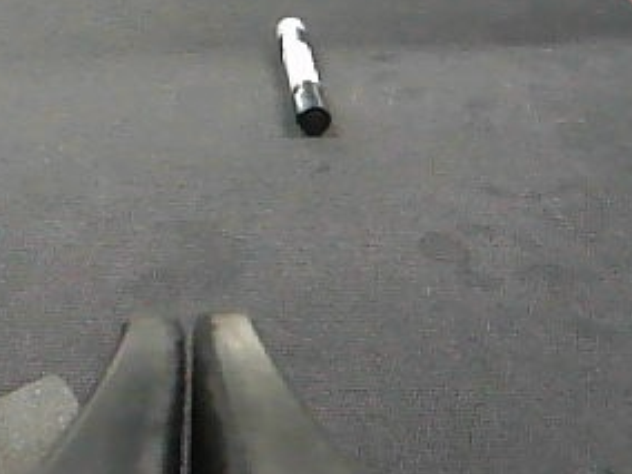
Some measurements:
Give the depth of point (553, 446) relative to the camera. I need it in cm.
38.0
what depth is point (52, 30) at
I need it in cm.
68.4
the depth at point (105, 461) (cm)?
8.8
